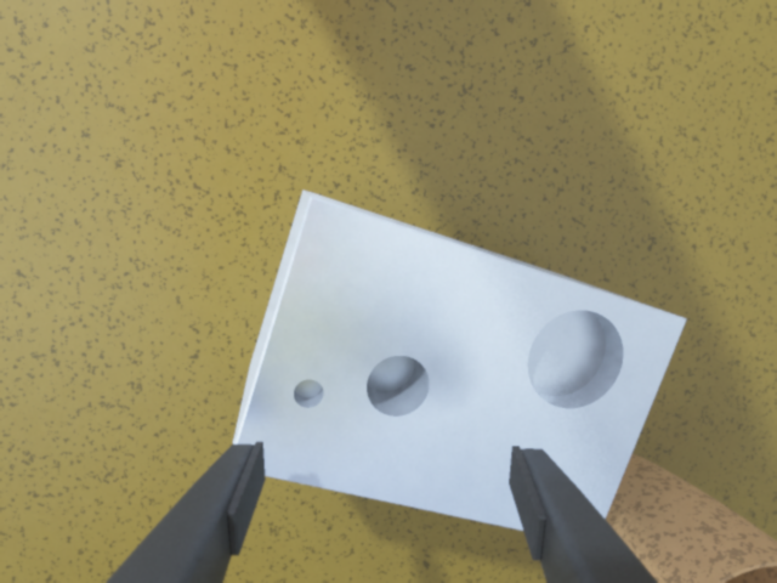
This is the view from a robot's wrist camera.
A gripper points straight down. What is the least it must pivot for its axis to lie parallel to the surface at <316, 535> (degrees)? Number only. 90
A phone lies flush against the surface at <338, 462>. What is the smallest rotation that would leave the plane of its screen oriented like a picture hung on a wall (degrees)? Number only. 90
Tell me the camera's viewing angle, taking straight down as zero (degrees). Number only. 15
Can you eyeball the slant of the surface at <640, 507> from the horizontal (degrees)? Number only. 87
